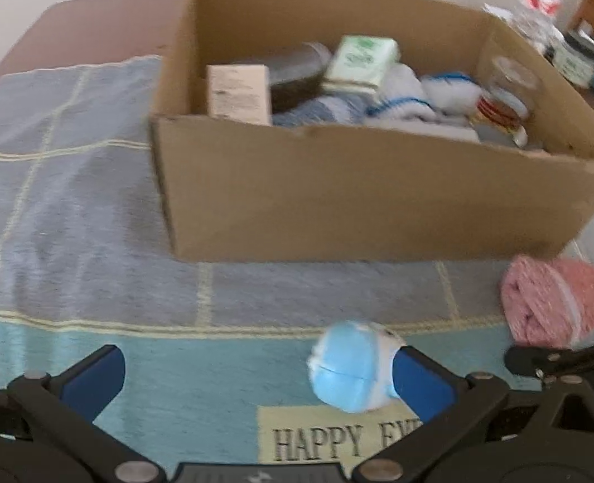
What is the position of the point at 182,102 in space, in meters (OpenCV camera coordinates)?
(-0.067, -0.083, 0.231)

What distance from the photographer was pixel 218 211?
0.675 feet

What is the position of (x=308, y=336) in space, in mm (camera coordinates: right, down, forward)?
(7, 52, 224)

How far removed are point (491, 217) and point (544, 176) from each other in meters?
0.041

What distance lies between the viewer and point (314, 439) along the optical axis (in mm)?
189

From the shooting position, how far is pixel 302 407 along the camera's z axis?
0.199 metres

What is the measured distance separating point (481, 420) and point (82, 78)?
0.431 m

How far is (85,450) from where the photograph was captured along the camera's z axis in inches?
2.36

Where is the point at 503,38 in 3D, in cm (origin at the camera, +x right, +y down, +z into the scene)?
(19.8, -18.9, 32.2)

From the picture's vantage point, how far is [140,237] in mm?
245

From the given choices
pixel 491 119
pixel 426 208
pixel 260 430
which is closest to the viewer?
pixel 260 430

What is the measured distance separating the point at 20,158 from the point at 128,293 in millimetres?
171

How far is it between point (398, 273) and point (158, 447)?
0.173m

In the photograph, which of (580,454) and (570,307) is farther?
(570,307)

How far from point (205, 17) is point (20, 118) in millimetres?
194

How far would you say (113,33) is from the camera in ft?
1.410

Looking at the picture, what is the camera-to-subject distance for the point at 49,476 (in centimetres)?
5.0

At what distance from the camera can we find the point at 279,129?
165mm

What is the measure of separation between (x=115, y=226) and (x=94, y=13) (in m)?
0.428

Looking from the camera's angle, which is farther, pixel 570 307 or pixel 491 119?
pixel 491 119

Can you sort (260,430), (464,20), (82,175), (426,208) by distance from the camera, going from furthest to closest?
(464,20) → (82,175) → (426,208) → (260,430)

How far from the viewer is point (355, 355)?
0.575 ft

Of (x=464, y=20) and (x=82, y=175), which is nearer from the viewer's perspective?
(x=82, y=175)
